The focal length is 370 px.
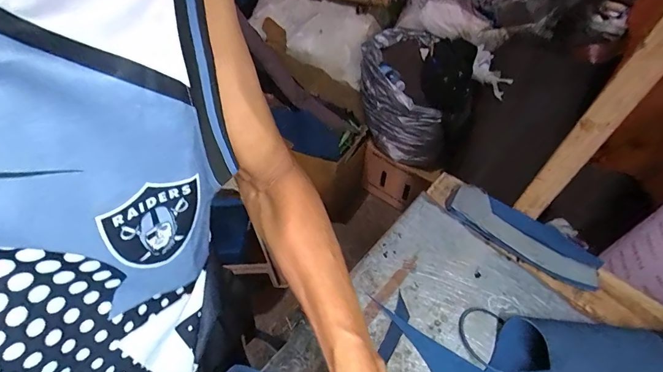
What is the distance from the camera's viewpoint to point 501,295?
491 millimetres

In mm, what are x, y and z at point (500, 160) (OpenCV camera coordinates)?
(637, -95, 1352)

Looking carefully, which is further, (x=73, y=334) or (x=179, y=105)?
(x=73, y=334)

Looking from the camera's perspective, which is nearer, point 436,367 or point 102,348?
point 102,348

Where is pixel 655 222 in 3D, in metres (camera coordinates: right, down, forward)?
(0.672, 0.075, 0.736)

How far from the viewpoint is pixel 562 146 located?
497 millimetres

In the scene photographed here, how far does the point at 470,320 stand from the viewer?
0.470 meters

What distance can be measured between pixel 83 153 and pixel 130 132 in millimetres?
25

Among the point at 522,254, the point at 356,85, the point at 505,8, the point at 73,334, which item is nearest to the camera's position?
the point at 73,334

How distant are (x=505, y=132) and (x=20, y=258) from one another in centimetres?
140.7

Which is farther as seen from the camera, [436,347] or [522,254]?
[522,254]

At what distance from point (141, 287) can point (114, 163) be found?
0.119 metres

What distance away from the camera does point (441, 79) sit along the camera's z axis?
127.3cm

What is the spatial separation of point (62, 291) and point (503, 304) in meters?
0.481

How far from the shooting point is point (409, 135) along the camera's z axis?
1.366m

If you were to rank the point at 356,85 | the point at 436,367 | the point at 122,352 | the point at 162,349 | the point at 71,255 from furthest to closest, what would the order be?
the point at 356,85
the point at 436,367
the point at 162,349
the point at 122,352
the point at 71,255

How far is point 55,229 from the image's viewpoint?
7.94 inches

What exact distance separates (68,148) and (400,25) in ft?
4.827

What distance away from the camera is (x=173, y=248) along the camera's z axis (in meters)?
0.275

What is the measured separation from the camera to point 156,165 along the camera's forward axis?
231 mm

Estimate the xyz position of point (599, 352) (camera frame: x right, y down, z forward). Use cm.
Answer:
(30.9, 19.2, 41.0)

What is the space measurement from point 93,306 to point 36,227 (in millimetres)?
87

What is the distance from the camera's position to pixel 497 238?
1.776 feet
